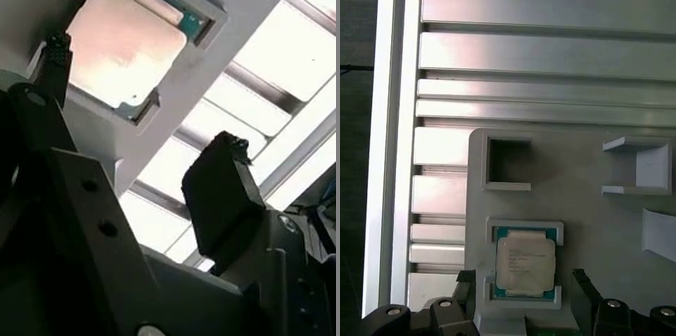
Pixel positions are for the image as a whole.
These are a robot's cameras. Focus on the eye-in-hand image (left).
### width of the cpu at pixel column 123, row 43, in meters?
0.043 m

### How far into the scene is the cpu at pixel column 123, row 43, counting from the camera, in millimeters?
191 mm

